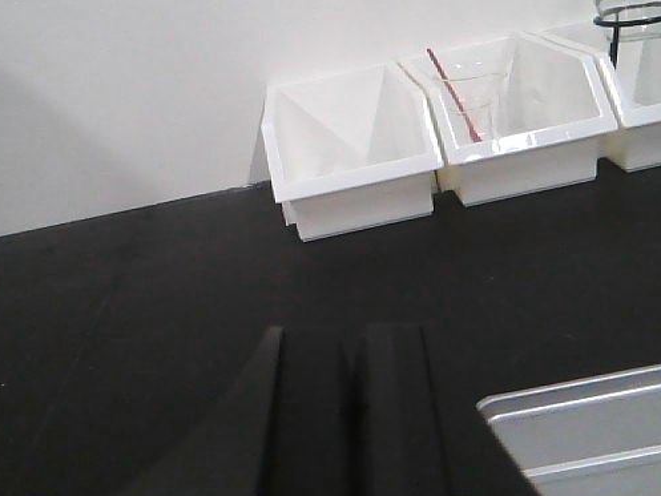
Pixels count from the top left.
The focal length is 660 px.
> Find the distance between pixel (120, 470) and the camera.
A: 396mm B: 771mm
A: 396mm
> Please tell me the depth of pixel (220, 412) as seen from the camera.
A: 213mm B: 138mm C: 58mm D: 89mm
D: 89mm
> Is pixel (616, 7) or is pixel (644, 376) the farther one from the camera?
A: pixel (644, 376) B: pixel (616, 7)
B: pixel (616, 7)
